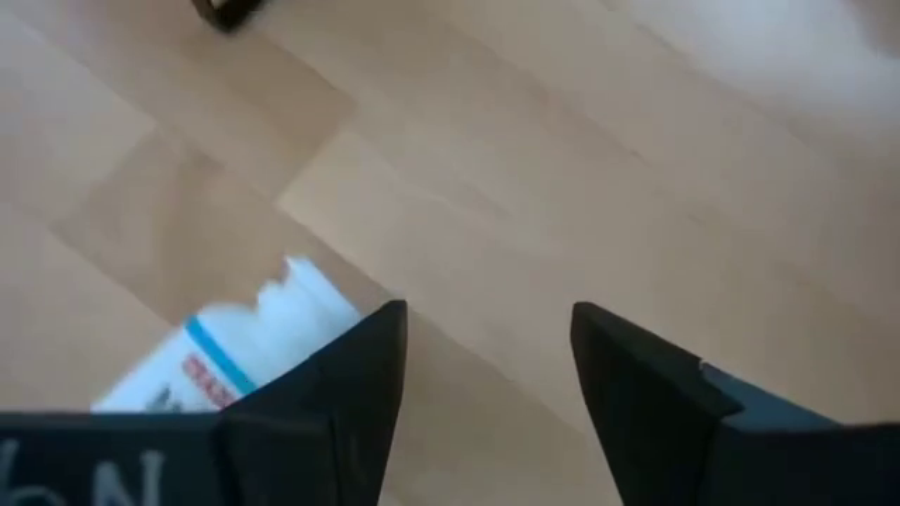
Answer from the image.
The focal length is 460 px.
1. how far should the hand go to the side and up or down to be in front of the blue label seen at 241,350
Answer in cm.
7.4 cm left; 2.0 cm down.
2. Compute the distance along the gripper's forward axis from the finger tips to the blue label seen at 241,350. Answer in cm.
Around 2.3 cm.
